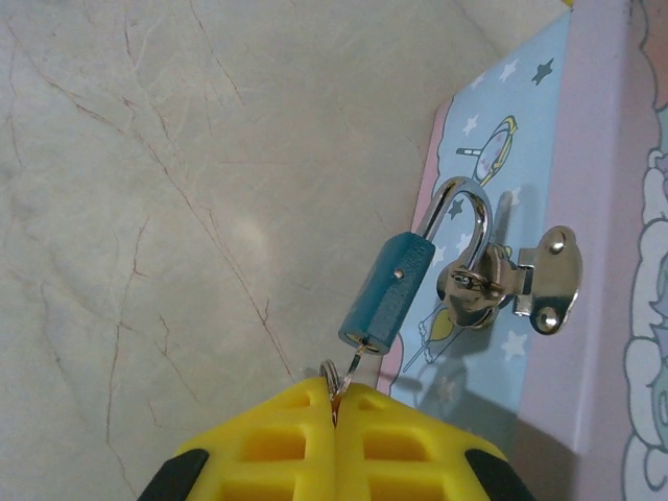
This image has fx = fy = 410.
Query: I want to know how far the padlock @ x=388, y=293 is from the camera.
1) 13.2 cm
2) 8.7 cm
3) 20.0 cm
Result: 2
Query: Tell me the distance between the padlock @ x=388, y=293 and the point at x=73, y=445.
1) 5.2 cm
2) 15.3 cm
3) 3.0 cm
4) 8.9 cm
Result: 4
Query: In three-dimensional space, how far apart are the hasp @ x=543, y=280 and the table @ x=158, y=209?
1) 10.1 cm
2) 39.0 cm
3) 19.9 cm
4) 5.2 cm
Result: 1
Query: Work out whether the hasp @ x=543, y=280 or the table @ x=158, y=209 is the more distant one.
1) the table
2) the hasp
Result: 1
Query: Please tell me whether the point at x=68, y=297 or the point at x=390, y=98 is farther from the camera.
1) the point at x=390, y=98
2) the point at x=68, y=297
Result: 1
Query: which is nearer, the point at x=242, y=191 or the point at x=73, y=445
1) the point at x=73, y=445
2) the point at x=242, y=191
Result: 1
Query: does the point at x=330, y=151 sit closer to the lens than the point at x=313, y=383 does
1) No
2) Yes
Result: 1
